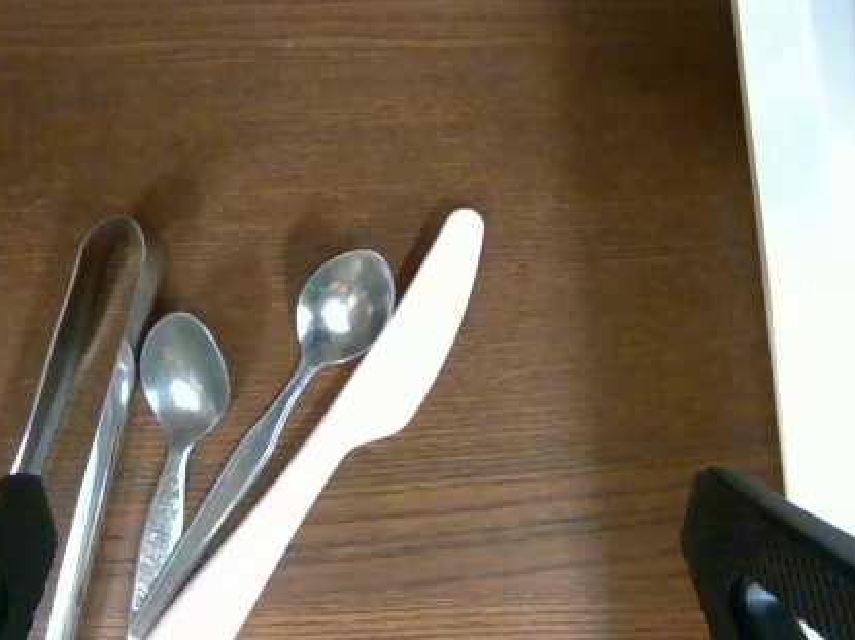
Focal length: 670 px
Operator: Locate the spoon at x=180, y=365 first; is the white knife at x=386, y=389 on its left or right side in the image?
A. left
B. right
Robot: B. right
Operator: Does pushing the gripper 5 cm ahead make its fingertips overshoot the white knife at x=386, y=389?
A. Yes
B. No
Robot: B. No
